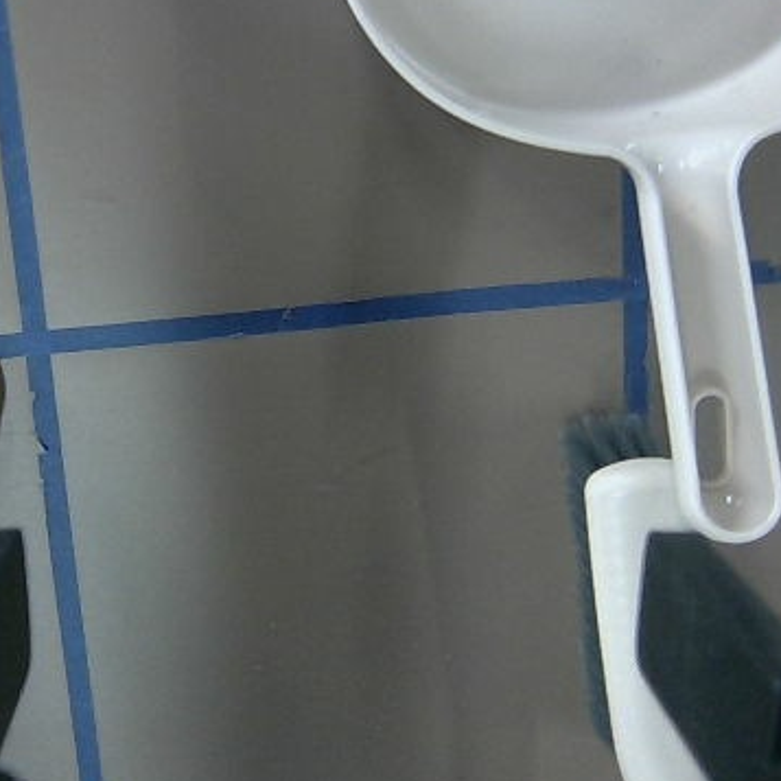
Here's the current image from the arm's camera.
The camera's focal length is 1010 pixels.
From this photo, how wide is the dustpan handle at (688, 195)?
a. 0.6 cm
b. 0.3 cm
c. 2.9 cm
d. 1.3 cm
c
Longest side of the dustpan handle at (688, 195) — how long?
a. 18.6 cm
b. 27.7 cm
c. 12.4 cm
c
